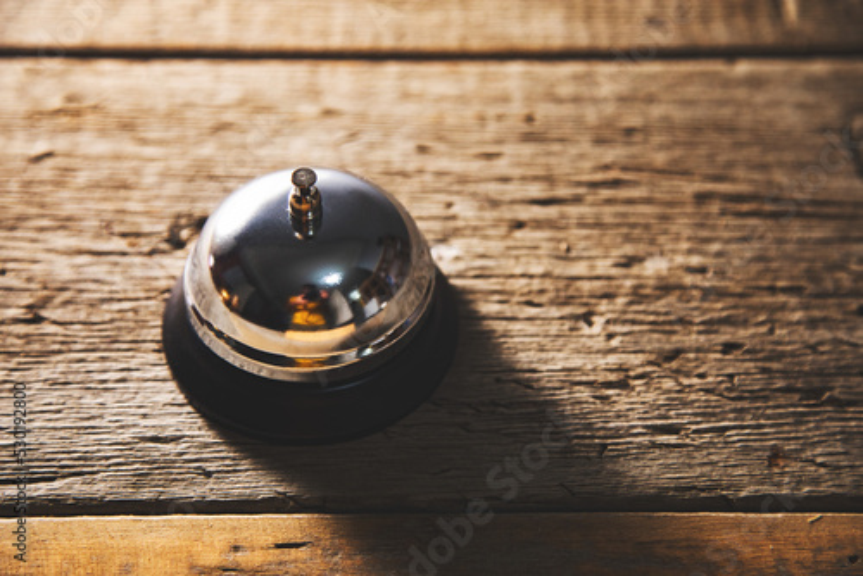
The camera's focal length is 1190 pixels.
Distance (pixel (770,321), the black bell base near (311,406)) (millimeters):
149
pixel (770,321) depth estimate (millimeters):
378
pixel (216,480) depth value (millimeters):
342
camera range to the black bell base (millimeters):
340
